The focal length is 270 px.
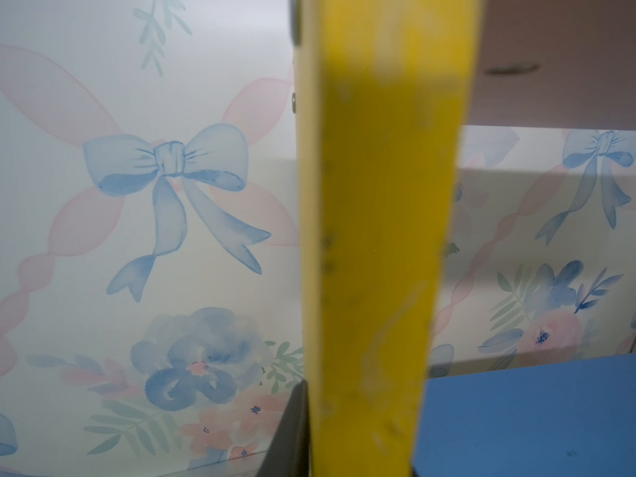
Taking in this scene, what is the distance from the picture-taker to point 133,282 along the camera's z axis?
29.9 centimetres

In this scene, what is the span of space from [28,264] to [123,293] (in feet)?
0.268

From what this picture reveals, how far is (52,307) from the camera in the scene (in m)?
0.292

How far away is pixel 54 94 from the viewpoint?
24.8 cm

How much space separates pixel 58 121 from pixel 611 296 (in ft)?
2.634

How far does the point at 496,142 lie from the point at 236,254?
1.139ft

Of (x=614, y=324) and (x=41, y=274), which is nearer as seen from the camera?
(x=41, y=274)

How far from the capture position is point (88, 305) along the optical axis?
298mm

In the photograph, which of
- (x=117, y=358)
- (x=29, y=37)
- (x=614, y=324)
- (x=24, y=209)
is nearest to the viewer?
(x=29, y=37)

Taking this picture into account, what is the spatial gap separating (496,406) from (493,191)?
24.6 centimetres

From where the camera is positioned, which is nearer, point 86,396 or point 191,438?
point 86,396

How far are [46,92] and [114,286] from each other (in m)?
0.171

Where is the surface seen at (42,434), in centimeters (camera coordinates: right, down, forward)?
(-31.6, 21.2, 32.7)

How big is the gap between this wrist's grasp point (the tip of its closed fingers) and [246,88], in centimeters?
26.9

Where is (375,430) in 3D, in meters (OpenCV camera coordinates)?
(0.012, 0.036, 0.052)

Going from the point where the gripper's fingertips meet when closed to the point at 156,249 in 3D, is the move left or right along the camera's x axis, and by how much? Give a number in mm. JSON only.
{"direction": "left", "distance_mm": 175}

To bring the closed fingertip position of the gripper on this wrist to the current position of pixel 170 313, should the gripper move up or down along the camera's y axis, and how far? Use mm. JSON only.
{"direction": "down", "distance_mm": 26}

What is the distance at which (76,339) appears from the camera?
1.000ft

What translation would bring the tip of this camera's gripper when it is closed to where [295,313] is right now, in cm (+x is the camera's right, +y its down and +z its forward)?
(-3.4, 3.7, 25.1)

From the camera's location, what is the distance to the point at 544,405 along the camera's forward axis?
270 millimetres

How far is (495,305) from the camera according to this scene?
0.402 meters

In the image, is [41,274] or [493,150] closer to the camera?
[41,274]

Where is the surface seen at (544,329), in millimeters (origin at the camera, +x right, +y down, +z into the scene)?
(399, 149, 435)

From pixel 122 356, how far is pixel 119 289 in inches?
3.10

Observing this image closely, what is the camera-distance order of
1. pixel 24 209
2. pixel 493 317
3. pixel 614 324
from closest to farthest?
pixel 24 209, pixel 493 317, pixel 614 324

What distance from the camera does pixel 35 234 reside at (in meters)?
0.272

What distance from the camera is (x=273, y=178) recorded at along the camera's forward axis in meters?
0.296
